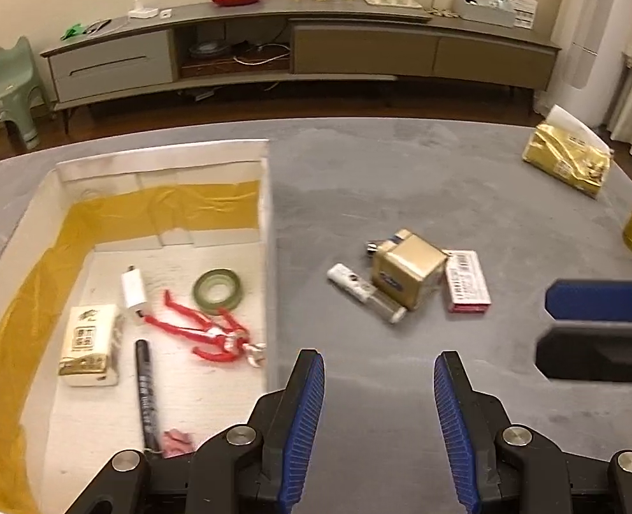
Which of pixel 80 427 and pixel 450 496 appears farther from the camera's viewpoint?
pixel 80 427

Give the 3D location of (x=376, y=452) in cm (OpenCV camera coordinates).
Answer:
(4.1, 14.5, 26.3)

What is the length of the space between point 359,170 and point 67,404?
432mm

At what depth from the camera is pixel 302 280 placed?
1.240 feet

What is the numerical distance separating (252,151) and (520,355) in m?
0.301

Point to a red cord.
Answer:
(209,335)

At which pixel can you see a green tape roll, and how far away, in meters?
(217, 291), 0.363 meters

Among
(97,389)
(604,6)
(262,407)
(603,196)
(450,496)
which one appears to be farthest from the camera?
(604,6)

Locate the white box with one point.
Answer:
(270,236)

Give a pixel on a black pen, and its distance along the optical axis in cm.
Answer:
(147, 395), 28.1 cm

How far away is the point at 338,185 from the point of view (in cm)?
48.1

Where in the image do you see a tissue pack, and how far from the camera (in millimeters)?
[90, 345], 295 millimeters

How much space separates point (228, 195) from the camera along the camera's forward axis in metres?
0.363

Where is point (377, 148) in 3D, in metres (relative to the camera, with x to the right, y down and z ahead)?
(0.085, -0.156, 0.541)

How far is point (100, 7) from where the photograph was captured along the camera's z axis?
138.8cm

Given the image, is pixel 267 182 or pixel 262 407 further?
pixel 267 182

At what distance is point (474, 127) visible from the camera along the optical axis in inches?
23.63

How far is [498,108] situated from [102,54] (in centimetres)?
182.0

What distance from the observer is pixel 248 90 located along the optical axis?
1699 millimetres

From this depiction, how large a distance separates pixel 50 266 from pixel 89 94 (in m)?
1.530

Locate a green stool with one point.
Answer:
[9, 95]

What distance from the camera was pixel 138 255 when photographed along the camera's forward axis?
1.310 ft

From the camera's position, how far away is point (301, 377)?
0.338ft
